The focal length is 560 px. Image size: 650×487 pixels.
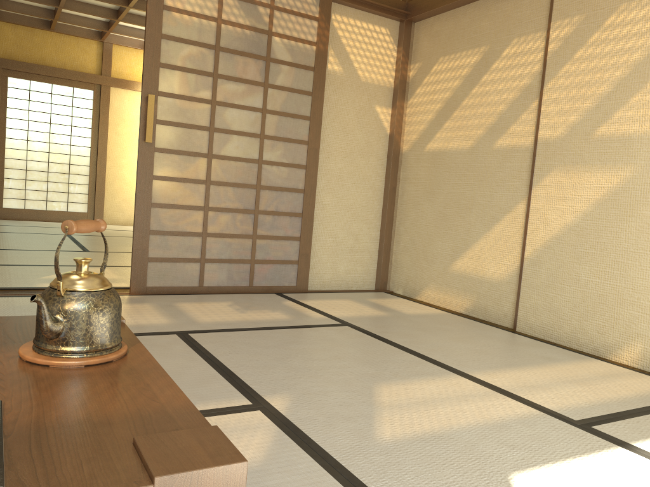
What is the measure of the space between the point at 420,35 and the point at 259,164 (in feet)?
5.73

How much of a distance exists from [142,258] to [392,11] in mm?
2730

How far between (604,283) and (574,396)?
3.26 ft

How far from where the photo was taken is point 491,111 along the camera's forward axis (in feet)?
12.7

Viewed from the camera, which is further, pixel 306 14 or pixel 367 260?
pixel 367 260

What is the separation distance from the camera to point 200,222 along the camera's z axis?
12.7 feet

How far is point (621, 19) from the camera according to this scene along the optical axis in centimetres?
305

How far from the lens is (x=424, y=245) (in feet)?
14.5

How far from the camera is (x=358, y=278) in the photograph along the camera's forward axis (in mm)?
4702

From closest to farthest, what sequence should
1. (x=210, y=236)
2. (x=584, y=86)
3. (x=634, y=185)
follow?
(x=634, y=185)
(x=584, y=86)
(x=210, y=236)

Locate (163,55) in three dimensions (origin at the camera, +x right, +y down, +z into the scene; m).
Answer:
(-1.04, -1.21, 3.62)

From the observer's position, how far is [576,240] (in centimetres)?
324

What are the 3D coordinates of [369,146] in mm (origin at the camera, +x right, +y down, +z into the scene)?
(361, -797, 4606)

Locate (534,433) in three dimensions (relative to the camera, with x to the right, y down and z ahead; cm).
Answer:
(70, 64, 189)

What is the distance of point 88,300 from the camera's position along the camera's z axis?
3.84 feet

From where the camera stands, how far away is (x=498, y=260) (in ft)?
12.4

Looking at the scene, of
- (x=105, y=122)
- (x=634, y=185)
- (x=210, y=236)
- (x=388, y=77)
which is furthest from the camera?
(x=105, y=122)

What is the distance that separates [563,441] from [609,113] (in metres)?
2.01

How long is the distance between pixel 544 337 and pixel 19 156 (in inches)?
318

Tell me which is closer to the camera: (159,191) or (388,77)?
(159,191)

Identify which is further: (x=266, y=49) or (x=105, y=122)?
(x=105, y=122)

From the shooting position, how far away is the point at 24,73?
27.6 feet

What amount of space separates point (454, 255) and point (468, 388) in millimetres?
1924
